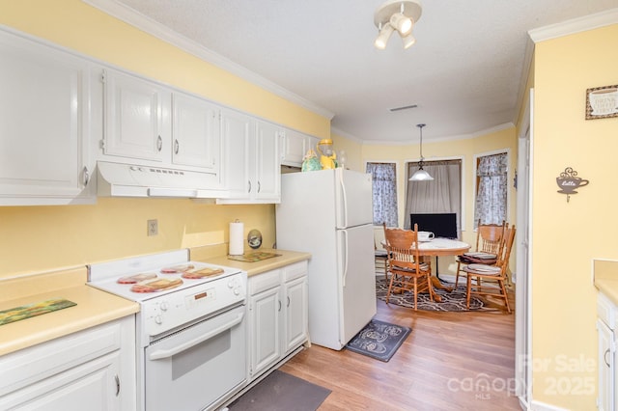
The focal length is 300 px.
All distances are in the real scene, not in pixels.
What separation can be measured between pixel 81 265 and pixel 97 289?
0.20 metres

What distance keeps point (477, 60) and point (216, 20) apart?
81.5 inches

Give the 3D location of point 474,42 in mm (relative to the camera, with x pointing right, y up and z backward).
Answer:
(1224, 1203, -2227)

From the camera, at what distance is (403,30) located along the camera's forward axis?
150 cm

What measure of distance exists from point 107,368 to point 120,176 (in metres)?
0.97

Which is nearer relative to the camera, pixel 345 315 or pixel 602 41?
pixel 602 41

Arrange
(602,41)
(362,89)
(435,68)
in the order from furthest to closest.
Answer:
(362,89) → (435,68) → (602,41)

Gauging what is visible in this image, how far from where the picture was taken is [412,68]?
2652 mm

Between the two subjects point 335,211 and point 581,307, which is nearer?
point 581,307

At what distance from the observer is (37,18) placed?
1.58 metres

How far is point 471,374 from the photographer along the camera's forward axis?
7.97 feet

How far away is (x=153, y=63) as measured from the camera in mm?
2082

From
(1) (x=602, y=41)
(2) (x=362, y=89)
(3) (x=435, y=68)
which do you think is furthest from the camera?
(2) (x=362, y=89)

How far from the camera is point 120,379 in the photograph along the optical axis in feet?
4.79

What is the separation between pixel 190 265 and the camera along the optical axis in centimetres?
228

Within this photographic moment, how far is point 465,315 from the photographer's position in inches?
144

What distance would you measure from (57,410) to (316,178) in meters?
2.26

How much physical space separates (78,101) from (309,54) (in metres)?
1.61

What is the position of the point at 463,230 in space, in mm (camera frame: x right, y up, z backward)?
(2664, -426, -5211)

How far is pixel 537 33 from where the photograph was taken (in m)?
2.01

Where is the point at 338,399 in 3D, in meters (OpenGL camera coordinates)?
(0.21, -1.38, -2.13)

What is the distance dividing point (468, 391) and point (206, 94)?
3050 mm

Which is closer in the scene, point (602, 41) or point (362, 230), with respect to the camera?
point (602, 41)
